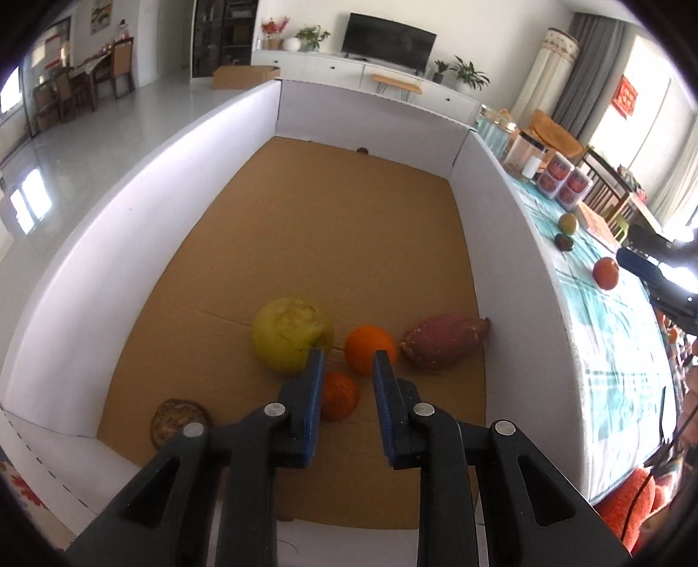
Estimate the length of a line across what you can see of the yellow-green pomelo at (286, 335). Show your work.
True size ≈ 4.5 cm
Edge pixels: (258, 359), (317, 309)
Apparent size = √((317 - 258)² + (359 - 309)²) = 77 px
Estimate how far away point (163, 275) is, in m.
0.187
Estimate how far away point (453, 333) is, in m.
0.174
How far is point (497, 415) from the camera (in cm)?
16.3
